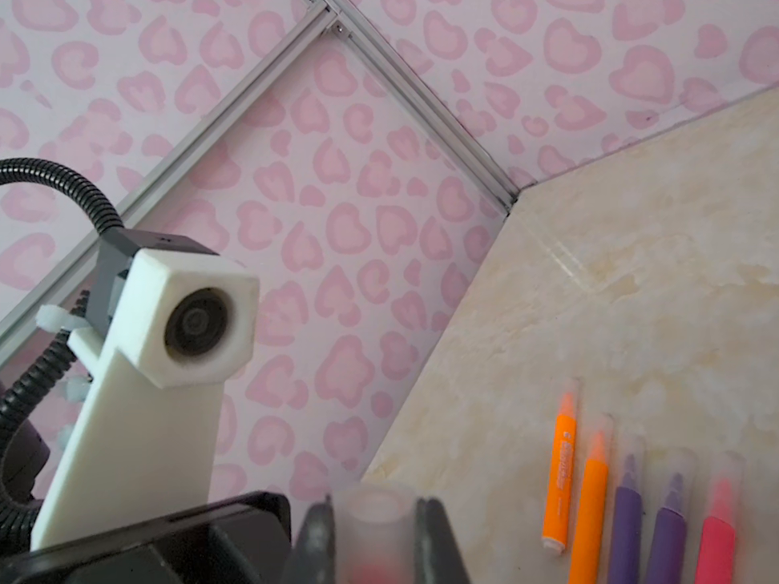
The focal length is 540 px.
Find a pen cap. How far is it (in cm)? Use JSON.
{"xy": [728, 469], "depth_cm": 30.7}
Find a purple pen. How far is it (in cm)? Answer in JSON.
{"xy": [663, 575], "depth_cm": 29.1}
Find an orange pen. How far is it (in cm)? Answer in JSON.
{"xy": [599, 435], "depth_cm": 39.2}
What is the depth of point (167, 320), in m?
0.145
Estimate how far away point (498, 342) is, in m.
0.591
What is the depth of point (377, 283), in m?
0.783
